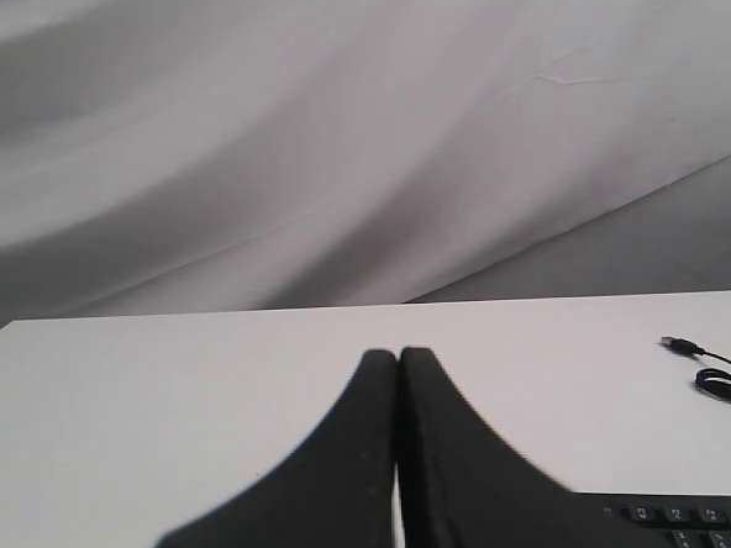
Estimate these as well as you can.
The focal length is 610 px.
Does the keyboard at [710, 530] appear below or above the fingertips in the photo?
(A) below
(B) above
(A) below
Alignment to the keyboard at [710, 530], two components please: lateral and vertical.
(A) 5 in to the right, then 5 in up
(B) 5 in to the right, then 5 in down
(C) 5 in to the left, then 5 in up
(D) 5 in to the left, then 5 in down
(B) 5 in to the right, then 5 in down
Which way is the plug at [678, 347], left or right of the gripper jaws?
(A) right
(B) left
(A) right
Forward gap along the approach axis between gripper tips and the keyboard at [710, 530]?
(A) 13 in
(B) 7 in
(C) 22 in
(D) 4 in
(D) 4 in
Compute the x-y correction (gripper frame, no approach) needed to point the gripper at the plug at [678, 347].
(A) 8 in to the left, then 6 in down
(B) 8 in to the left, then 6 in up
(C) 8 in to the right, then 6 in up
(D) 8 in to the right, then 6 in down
(D) 8 in to the right, then 6 in down
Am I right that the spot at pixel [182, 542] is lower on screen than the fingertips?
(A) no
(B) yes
(B) yes
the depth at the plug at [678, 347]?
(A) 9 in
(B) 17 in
(B) 17 in
